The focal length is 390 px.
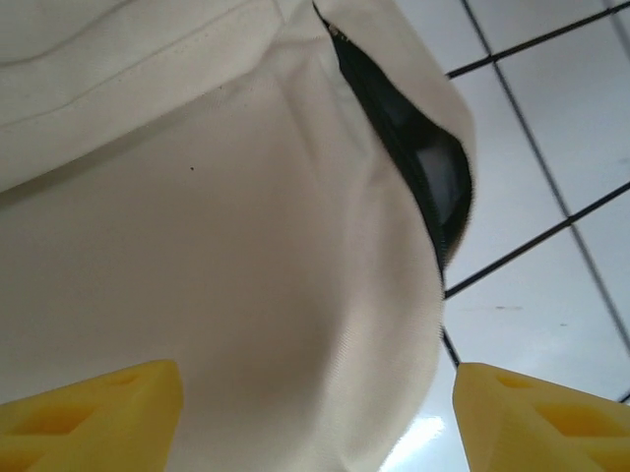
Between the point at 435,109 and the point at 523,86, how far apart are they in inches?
3.48

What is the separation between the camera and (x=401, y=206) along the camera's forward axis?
0.149 m

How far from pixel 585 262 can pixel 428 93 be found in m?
0.135

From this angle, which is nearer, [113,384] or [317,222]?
[113,384]

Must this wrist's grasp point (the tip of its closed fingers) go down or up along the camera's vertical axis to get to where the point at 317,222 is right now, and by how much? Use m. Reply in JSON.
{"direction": "up", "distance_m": 0.040}

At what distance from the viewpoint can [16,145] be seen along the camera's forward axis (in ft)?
0.391

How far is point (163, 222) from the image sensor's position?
134 mm

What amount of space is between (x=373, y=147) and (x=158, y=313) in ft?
0.332

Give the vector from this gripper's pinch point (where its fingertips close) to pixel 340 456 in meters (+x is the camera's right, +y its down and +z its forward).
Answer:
(0.008, 0.041, 0.039)

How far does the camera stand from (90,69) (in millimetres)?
127

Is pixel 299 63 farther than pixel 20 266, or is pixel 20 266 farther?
pixel 299 63

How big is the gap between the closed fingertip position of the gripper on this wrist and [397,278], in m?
0.059

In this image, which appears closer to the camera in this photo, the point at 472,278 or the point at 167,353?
the point at 167,353

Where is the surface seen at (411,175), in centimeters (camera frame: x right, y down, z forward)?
(3.9, -2.5, 15.5)

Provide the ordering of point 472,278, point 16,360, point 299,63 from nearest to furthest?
point 16,360, point 299,63, point 472,278

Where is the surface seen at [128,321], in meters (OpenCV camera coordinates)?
(-0.062, 0.028, 0.130)

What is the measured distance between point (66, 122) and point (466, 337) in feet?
0.623

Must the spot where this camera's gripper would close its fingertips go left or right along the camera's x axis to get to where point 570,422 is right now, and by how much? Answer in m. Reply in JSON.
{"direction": "right", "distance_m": 0.046}

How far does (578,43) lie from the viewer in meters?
0.232

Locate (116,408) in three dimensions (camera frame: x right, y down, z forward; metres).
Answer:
(-0.035, 0.030, 0.068)

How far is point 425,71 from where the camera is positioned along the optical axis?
0.173 metres

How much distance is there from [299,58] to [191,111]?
0.047 m

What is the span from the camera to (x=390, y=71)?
0.165 m

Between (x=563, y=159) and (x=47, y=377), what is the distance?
0.262 m

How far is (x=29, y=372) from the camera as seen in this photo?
12.1 centimetres

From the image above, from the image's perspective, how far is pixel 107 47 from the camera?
0.425ft

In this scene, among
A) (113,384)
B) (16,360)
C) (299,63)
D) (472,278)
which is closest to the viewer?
(113,384)
